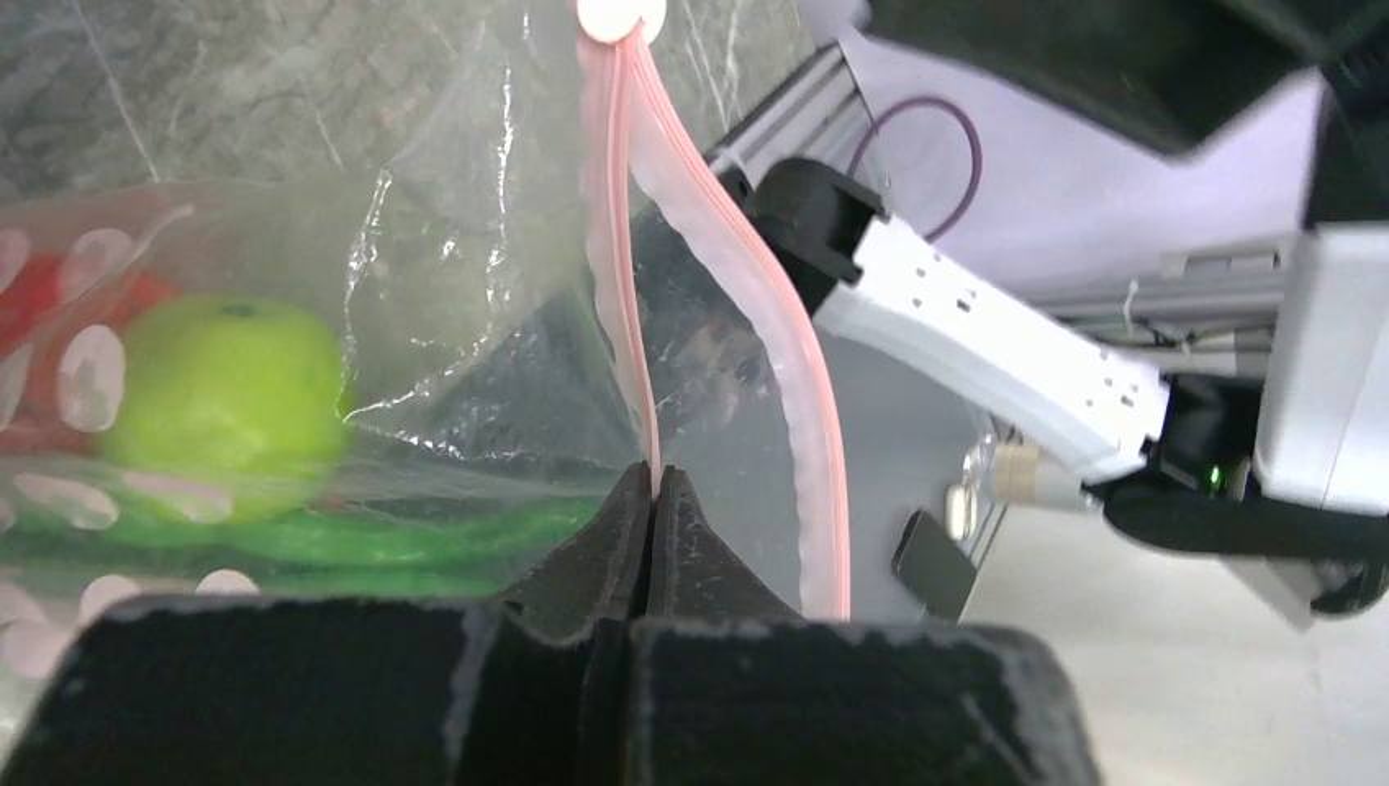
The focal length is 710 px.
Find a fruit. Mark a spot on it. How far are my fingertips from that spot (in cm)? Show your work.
Where the fingertips would meet: pixel (663, 480), depth ≈ 14.9 cm
Fruit: pixel (228, 433), depth ≈ 29.9 cm
Ahead = object depth - fingertip depth = 29.9 - 14.9 = 15.0 cm
Right of the fingertips ≈ -19.2 cm
Down from the fingertips ≈ -0.2 cm
Total distance = √(ahead² + right² + down²) = √(15.0² + (-19.2)² + (-0.2)²) = 24.4 cm
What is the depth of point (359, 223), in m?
0.356
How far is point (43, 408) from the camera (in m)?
0.272
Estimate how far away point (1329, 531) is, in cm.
33.9
